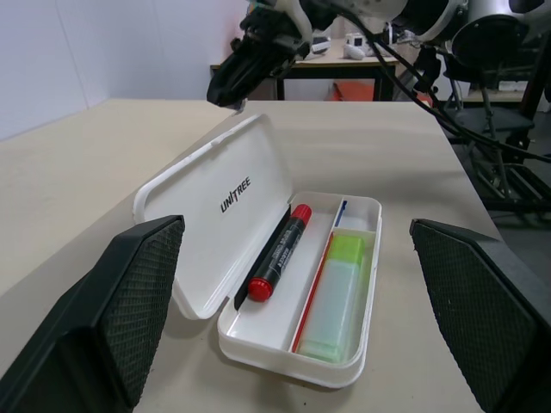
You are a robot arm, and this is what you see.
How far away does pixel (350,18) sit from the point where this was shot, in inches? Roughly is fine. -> About 12 inches.
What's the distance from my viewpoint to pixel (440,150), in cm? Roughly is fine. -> About 49 centimeters.
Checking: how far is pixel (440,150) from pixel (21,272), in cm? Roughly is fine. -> About 52 centimeters.
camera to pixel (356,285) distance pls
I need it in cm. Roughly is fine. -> About 24 centimeters.
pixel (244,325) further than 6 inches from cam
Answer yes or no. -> Yes.
